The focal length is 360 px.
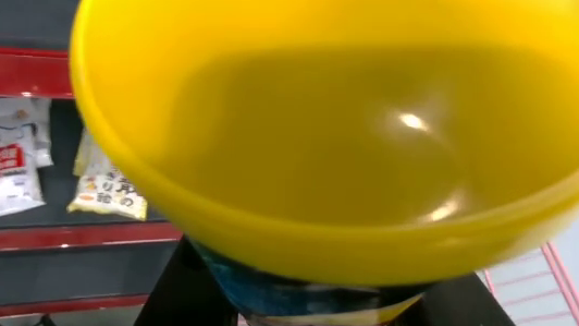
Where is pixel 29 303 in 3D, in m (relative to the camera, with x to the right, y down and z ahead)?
(-0.664, 0.358, 0.863)

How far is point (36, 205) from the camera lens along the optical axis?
1.951 feet

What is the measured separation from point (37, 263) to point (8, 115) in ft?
1.583

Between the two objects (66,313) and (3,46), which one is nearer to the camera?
(3,46)

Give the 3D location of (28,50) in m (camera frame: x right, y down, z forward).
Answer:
(-0.205, -0.088, 0.272)

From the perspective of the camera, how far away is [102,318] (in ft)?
3.104

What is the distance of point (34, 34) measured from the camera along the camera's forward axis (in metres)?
0.276

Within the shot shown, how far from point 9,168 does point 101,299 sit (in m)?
0.478

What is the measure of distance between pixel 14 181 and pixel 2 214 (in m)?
0.058

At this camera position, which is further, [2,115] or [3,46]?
[2,115]

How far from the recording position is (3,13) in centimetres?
27.9

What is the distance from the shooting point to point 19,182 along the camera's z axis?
587 millimetres

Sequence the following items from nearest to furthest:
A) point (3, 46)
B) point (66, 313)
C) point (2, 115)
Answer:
point (3, 46), point (2, 115), point (66, 313)

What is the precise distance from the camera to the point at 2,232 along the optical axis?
578 mm

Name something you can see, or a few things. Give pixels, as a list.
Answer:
- yellow-lidded can [352,142]

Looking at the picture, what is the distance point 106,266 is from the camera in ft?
3.059

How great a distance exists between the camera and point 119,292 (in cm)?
91.7

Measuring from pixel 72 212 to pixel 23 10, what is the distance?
42.2 centimetres
